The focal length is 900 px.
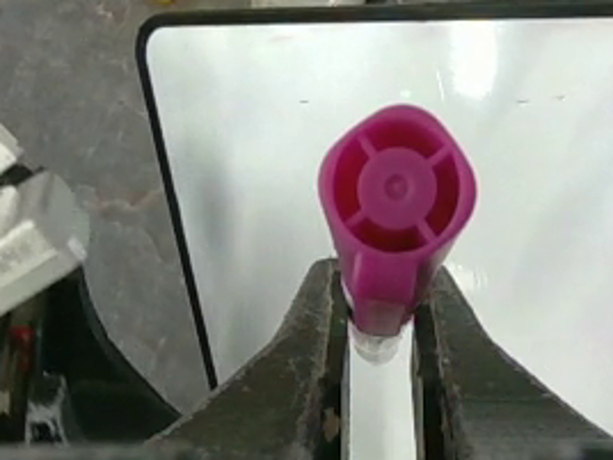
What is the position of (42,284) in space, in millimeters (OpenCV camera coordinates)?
(-88, 18, 311)

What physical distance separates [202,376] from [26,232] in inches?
8.83

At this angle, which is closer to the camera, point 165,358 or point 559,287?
point 559,287

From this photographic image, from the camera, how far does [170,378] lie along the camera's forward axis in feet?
1.703

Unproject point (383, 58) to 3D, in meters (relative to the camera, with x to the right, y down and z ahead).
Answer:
(0.028, -0.063, 0.322)

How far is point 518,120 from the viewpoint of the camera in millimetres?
291

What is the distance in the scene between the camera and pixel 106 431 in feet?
1.250

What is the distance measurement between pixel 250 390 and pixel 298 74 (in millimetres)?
268

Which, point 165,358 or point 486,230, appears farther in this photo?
point 165,358

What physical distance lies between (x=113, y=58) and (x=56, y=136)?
6.8 centimetres

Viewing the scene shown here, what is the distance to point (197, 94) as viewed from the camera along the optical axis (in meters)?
0.398

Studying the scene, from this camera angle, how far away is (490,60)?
0.290 m

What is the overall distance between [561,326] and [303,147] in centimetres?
12.9

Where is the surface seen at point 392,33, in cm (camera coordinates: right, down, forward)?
(3.1, -7.0, 31.4)

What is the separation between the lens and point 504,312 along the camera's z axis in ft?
1.075

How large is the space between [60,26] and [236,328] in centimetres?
32.7

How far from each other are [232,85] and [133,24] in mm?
260

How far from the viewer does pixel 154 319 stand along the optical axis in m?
0.537

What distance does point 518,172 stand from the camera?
0.983 feet

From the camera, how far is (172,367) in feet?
1.705
